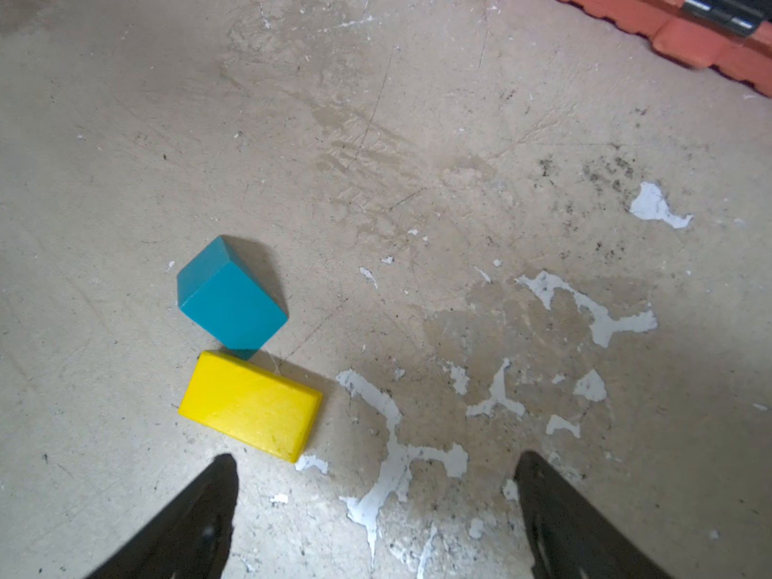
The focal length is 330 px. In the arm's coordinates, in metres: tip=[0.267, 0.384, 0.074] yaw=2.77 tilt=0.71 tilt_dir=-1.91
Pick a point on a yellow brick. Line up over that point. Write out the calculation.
Yellow brick: at (251, 403)
Spot straight below the gripper: (375, 434)
Error right in the picture ≈ -0.054 m
Error up in the picture ≈ 0.015 m
Picture right, in the arm's axes = (cos(yaw), sin(yaw)) = (cos(2.77), sin(2.77)) = (-0.932, 0.363)
Picture up, in the arm's axes = (-sin(yaw), cos(yaw)) = (-0.363, -0.932)
Move = error right × picture right + error up × picture up = -0.054 × (-0.932, 0.363) + 0.015 × (-0.363, -0.932) = (0.045, -0.034) m
Goal = tip + move = (0.267, 0.384) + (0.045, -0.034) = (0.312, 0.350) m
Length of the move = √(0.045² + (-0.034)²) = 0.056 m
Lined up before the move (within 0.02 m)? 0.056 ≥ 0.02, so no
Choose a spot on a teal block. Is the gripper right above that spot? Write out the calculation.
Teal block: at (231, 296)
Spot straight below the gripper: (375, 434)
Error right in the picture ≈ -0.064 m
Error up in the picture ≈ 0.059 m
Picture right, in the arm's axes = (cos(yaw), sin(yaw)) = (cos(2.77), sin(2.77)) = (-0.932, 0.363)
Picture up, in the arm's axes = (-sin(yaw), cos(yaw)) = (-0.363, -0.932)
Move = error right × picture right + error up × picture up = -0.064 × (-0.932, 0.363) + 0.059 × (-0.363, -0.932) = (0.038, -0.078) m
Goal = tip + move = (0.267, 0.384) + (0.038, -0.078) = (0.305, 0.306) m
Length of the move = √(0.038² + (-0.078)²) = 0.087 m
Lined up (within 0.02 m)? 0.087 ≥ 0.02, so no
